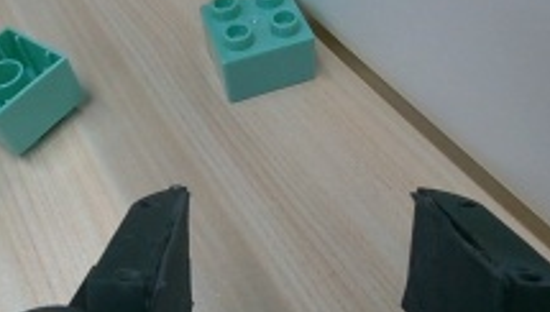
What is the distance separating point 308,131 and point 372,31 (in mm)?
36

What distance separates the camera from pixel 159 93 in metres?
0.198

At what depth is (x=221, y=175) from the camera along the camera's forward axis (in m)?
0.174

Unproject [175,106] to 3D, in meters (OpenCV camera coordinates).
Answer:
(-0.035, -0.017, 0.194)

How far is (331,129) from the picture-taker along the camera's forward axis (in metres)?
0.183

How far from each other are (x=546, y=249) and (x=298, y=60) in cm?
9.4

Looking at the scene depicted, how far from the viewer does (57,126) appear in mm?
192

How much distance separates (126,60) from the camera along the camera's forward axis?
21.1cm

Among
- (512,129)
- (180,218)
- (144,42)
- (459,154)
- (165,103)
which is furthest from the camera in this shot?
(144,42)

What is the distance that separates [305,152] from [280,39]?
0.038 m

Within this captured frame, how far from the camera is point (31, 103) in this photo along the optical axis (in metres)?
0.175

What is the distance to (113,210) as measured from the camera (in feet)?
0.554

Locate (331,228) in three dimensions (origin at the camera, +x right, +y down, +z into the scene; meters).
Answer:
(0.016, 0.021, 0.160)

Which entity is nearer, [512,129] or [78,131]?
[512,129]

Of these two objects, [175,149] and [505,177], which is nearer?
[505,177]

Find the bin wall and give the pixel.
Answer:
(543,80)

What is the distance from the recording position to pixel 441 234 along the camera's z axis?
0.089 metres

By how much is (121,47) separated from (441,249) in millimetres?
163
